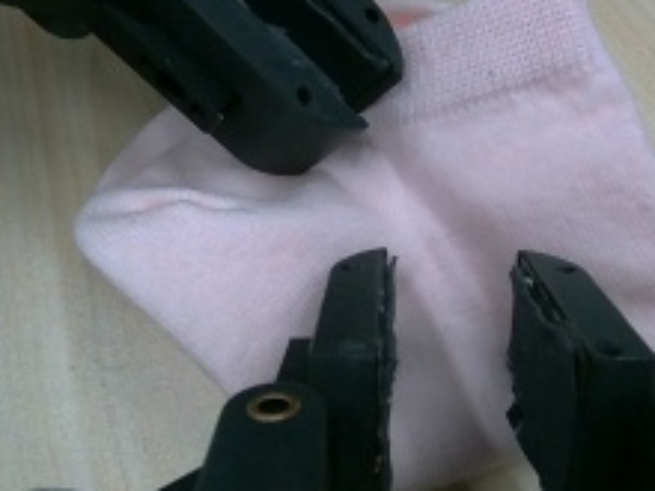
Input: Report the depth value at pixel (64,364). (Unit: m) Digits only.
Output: 0.124
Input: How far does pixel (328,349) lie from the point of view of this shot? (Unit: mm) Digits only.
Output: 68
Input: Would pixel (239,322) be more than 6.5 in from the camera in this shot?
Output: no
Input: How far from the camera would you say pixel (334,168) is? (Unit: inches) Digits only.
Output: 4.2
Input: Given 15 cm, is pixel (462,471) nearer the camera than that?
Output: yes
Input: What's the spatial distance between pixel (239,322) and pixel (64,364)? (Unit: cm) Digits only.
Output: 4.5
